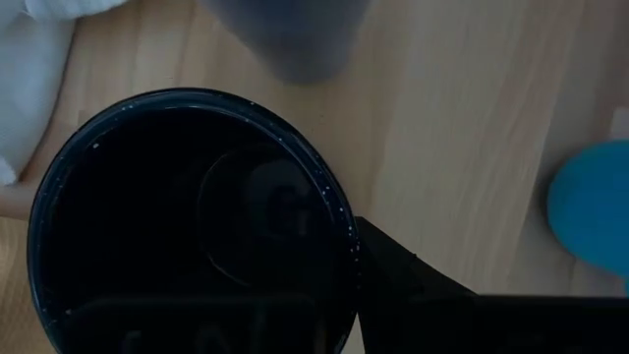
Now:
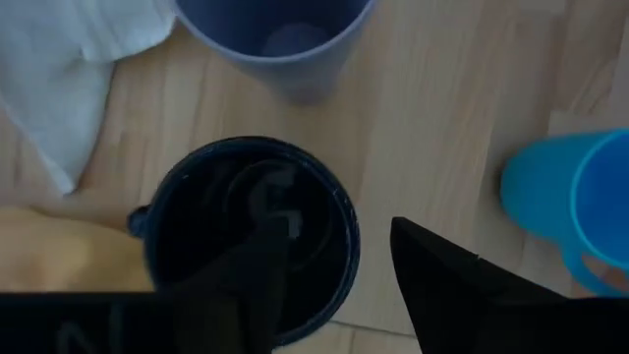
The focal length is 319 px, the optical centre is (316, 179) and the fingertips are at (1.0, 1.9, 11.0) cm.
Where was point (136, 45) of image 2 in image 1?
[97, 3]
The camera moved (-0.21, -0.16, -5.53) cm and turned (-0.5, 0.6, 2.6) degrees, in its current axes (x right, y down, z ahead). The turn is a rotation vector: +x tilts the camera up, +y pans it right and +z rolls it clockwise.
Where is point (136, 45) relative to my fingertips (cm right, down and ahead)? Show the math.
Match in image 1: (97, 3)
Lens distortion: small
Without the rotation = (97, 3) rotated by (0.5, -0.6, -2.6) degrees = (83, 8)
Disparity in x = 83 − 136 = -53 px
Pixels from centre = 83 − 316 = -233 px
Depth = (focal length × move right − pixels from centre × move ahead) ÷ disparity = (319 × (-0.21) − (-233) × (-5.53)) ÷ (-53) = (-66.99 − 1288.49) ÷ (-53) = -1355.48 ÷ (-53) = 25.6 cm
Right of the camera ≈ -14.6 cm
Down from the camera ≈ -10.9 cm
From the fingertips = (right, down, depth) − fingertips = (-14.6, -10.9, 25.6) − (1.0, 1.9, 11.0) = (-15.6, -12.8, 14.6) cm
Between the fingers? no
